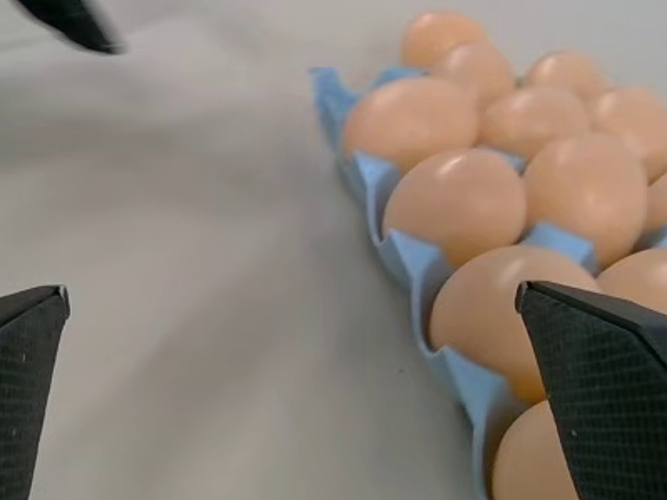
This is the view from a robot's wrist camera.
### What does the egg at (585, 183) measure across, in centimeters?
Around 4 centimeters

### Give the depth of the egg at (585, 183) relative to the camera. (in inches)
Around 9 inches

